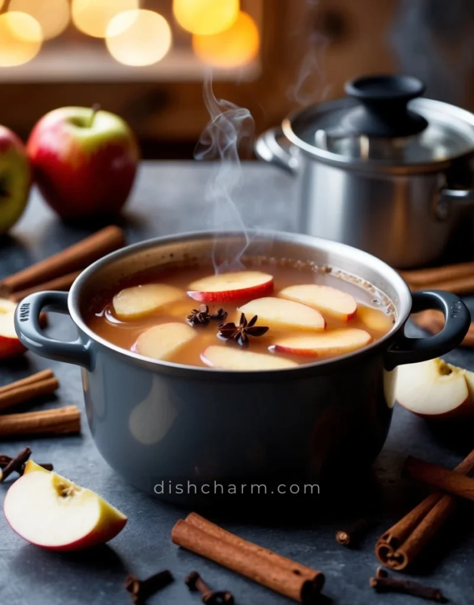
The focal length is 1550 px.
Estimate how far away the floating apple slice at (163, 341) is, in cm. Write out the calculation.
Edges: (141, 355), (185, 324)
True span: about 3.2 cm
Span in pixels = sqrt((185 - 141)^2 + (355 - 324)^2) = 54 px
Depth = focal length * true span / span in pixels = 1550 * 3.2 / 54 = 91.9 cm
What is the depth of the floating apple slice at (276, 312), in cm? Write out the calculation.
Edges: (238, 311), (321, 314)
True span: about 5.0 cm
Span in pixels = sqrt((321 - 238)^2 + (314 - 311)^2) = 83 px
Depth = focal length * true span / span in pixels = 1550 * 5.0 / 83 = 93.4 cm
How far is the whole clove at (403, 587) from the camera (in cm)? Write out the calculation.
Edges: (373, 576), (446, 602)
True span: about 4.2 cm
Span in pixels = sqrt((446 - 373)^2 + (602 - 576)^2) = 77 px
Depth = focal length * true span / span in pixels = 1550 * 4.2 / 77 = 84.5 cm
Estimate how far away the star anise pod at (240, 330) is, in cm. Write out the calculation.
Edges: (219, 338), (257, 315)
True span: about 2.6 cm
Span in pixels = sqrt((257 - 219)^2 + (338 - 315)^2) = 44 px
Depth = focal length * true span / span in pixels = 1550 * 2.6 / 44 = 91.6 cm
